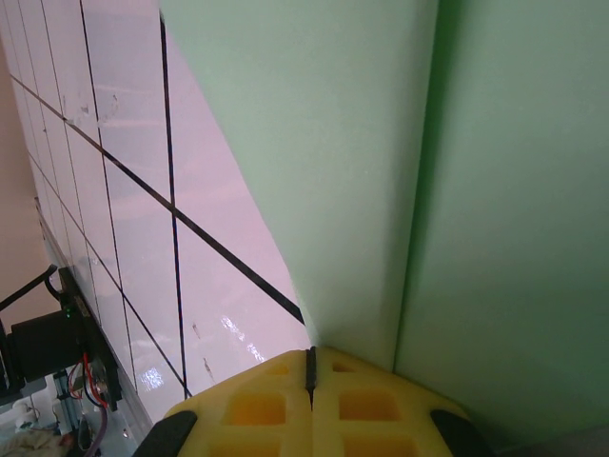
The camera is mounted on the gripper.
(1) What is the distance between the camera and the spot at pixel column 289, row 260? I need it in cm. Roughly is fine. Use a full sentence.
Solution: Along the camera's viewing axis, the spot at pixel column 289, row 260 is 9 cm out.
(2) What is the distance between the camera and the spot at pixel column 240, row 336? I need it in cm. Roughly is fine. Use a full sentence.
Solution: Along the camera's viewing axis, the spot at pixel column 240, row 336 is 13 cm out.
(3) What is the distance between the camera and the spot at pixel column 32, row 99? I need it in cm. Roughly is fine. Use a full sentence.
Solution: Along the camera's viewing axis, the spot at pixel column 32, row 99 is 38 cm out.
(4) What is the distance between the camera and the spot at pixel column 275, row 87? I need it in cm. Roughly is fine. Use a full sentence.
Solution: Along the camera's viewing axis, the spot at pixel column 275, row 87 is 8 cm out.
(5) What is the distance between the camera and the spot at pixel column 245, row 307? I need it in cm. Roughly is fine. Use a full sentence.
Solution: Along the camera's viewing axis, the spot at pixel column 245, row 307 is 12 cm out.
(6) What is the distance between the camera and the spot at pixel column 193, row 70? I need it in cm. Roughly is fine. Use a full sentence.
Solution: Along the camera's viewing axis, the spot at pixel column 193, row 70 is 11 cm out.
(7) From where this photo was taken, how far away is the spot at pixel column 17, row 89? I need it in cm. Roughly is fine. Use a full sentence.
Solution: The spot at pixel column 17, row 89 lies at roughly 46 cm from the camera.
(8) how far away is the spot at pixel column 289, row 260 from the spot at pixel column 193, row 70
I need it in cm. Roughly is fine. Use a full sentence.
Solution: Between the spot at pixel column 193, row 70 and the spot at pixel column 289, row 260, the distance is 7 cm.
